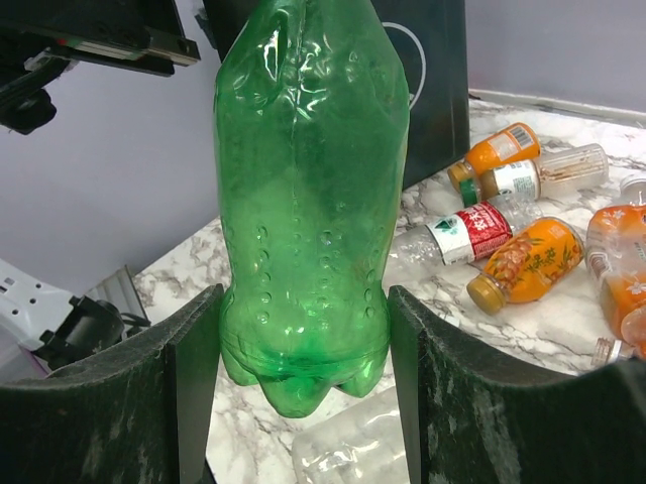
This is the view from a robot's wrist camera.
- Which is farther out, the surface at (270, 175) or the surface at (571, 73)? Use a full sentence.
- Comparing how far the surface at (270, 175) and the surface at (571, 73) are from the camera, the farther is the surface at (571, 73).
- Is the surface at (497, 338) further back in the scene than the surface at (147, 220)? Return a boolean.
- False
- how far between the surface at (571, 73) and the surface at (270, 175)
Use centimeters. Use a full sentence.
- A straight line from the surface at (571, 73) to the surface at (270, 175) would be 70.7 centimeters long.
- How far does the camera sit from the surface at (147, 385), in centimeters? Use a full sentence.
- Seen from the camera, the surface at (147, 385) lies at a depth of 8.3 centimeters.
- Which lies at the greater depth: the surface at (561, 248) or the surface at (442, 353)? Use a full sentence.
- Comparing the surface at (561, 248) with the surface at (442, 353), the object at greater depth is the surface at (561, 248).
